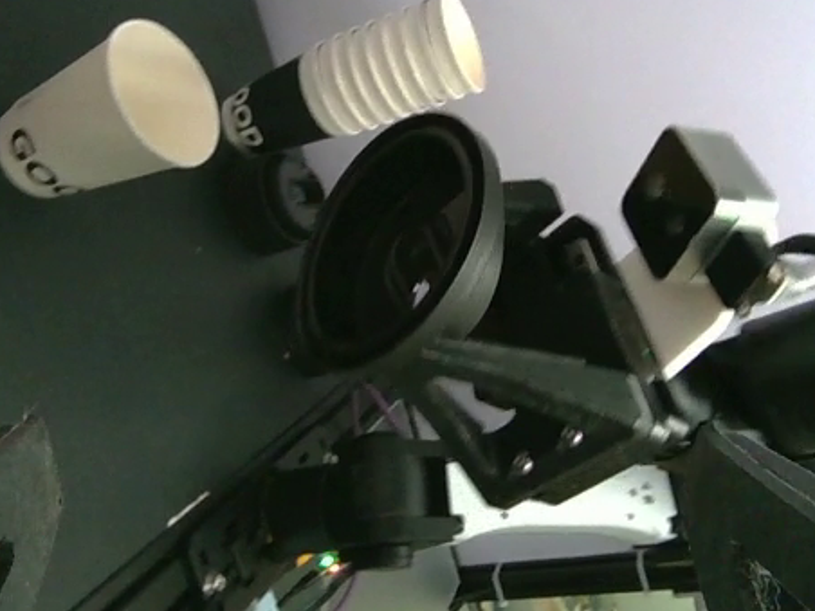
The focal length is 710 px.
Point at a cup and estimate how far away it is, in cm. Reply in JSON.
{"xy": [123, 114], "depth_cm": 36.4}
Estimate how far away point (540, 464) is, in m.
0.23
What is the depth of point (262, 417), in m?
0.58
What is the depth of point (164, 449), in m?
0.47
